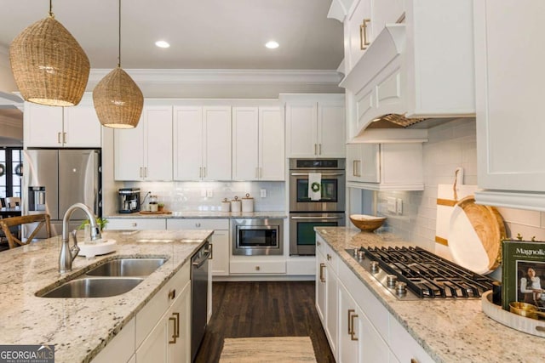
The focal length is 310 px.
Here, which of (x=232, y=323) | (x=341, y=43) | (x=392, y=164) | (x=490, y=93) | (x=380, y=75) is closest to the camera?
(x=490, y=93)

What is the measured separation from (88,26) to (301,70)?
2649mm

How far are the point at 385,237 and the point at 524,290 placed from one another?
5.13ft

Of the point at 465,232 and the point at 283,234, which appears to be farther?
the point at 283,234

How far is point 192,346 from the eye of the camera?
216 cm

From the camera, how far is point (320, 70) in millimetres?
4480

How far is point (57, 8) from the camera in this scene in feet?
9.50

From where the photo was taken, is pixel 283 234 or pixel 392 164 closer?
pixel 392 164

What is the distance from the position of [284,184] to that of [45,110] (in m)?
3.30

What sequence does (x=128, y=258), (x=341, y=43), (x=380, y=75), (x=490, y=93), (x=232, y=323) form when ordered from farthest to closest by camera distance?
(x=341, y=43) → (x=232, y=323) → (x=128, y=258) → (x=380, y=75) → (x=490, y=93)

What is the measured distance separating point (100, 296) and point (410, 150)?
2224 mm

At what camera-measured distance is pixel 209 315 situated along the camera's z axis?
8.98ft

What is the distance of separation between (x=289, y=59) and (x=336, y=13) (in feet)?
5.91

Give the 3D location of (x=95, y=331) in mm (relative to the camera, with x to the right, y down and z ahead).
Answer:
(-547, 467, 962)

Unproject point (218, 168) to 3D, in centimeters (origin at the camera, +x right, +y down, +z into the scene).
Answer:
(-75, -18, 429)

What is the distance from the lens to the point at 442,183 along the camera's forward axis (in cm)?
205

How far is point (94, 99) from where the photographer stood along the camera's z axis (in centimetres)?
202

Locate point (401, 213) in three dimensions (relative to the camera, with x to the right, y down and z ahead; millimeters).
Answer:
(1100, 276, 2648)

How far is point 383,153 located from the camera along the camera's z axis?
2354mm

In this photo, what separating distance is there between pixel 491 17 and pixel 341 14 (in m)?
1.46

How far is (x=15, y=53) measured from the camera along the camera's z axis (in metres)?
1.33

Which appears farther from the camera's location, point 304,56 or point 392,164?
point 304,56

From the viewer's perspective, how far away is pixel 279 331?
2.76m
